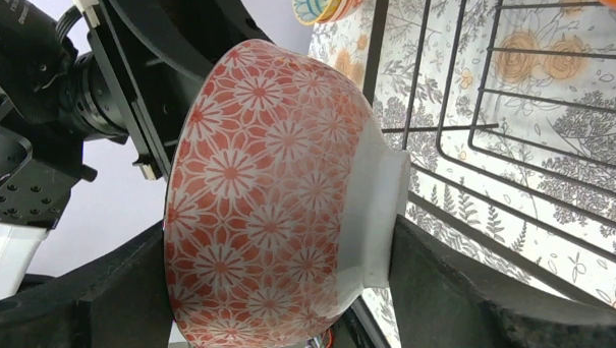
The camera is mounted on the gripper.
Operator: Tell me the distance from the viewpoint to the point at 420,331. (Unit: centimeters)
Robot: About 10.6 centimeters from the camera.
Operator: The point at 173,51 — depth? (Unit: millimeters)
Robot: Roughly 183 millimeters from the viewpoint.
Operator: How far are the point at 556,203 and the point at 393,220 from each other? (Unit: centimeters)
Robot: Around 24.1 centimeters.
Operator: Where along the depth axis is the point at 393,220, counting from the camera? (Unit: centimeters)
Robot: The point at 393,220 sits about 12.7 centimeters away.
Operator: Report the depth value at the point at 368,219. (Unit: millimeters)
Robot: About 126 millimeters.
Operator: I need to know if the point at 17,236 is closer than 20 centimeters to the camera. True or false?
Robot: False
